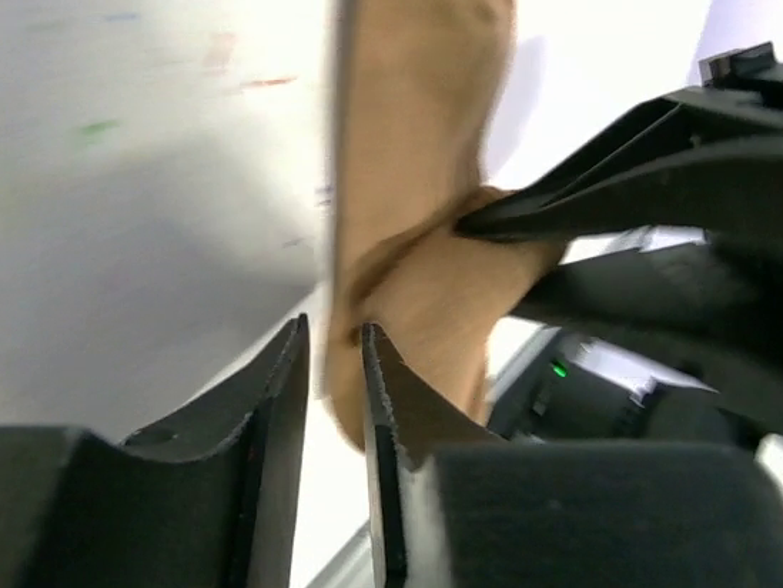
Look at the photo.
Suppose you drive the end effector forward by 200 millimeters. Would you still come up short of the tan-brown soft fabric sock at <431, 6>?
Nope.
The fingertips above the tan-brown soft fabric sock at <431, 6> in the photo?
Nope.
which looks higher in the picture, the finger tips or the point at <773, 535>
The finger tips.
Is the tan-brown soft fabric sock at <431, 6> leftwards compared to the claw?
Nope.
